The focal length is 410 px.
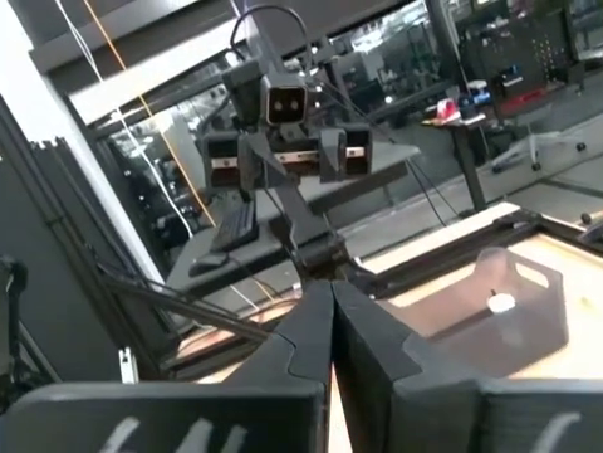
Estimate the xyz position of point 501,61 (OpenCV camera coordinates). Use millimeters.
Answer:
(1028, -848, 2082)

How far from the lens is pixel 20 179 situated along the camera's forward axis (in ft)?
1.981

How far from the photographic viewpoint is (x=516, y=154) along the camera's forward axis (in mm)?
3492

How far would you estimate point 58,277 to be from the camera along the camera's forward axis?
2580mm

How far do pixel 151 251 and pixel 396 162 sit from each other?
2.934 meters

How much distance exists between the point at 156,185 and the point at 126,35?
1.215m

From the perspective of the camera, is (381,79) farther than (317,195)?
Yes

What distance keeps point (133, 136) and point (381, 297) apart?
10.770 feet

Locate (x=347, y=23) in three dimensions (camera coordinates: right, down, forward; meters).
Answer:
(0.358, -1.591, 3.176)

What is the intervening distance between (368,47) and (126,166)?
2.282 meters

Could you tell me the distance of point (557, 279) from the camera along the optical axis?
434 millimetres

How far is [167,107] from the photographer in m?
3.377

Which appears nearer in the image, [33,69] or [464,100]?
[464,100]

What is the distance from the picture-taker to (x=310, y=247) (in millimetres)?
682

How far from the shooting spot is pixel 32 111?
3.034 meters

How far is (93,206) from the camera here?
10.115 ft

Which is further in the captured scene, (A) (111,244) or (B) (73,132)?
(B) (73,132)
